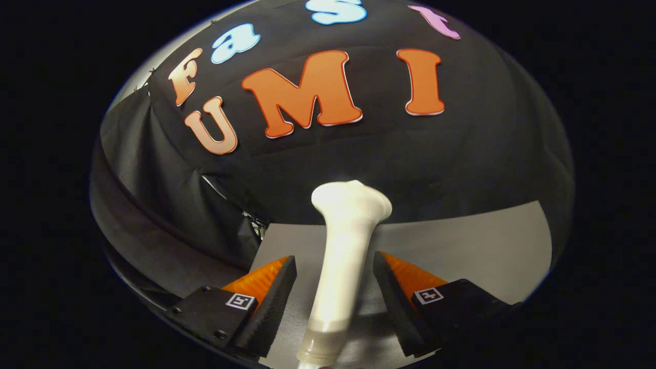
camera distance: pixel (x=350, y=173) less than pixel (x=329, y=77)?
=> no
Guess how far pixel (x=449, y=174) is from the lens.
=> 27.6 inches
How far are pixel (x=390, y=157) and pixel (x=350, y=173) from each other?
=> 8.1 inches
Can you tell how far pixel (x=459, y=138) is from the camera?
=> 21.4 inches
